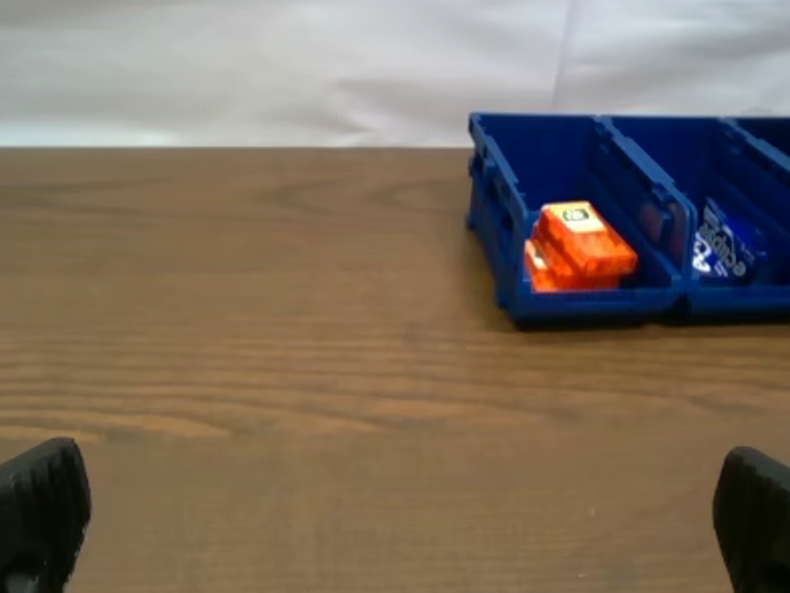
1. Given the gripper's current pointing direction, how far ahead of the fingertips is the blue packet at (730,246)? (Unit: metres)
0.320 m
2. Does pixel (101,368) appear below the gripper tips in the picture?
no
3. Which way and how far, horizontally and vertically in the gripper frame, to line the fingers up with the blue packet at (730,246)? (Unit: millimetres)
right by 202 mm / down by 115 mm
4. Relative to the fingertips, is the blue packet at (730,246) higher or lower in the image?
higher
